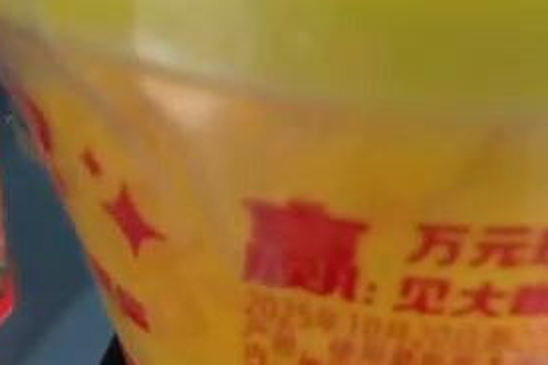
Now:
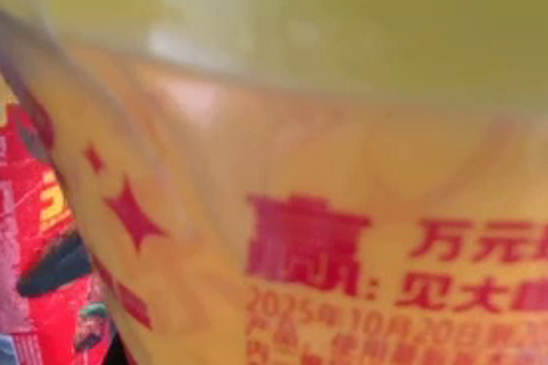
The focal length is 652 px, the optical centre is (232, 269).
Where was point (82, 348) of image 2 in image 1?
out of view
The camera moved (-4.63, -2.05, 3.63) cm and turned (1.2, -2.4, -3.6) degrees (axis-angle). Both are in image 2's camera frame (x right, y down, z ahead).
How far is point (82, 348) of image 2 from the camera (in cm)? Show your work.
Match in image 1: out of view, so can't triangulate
Depth by eye ≈ 30.2 cm
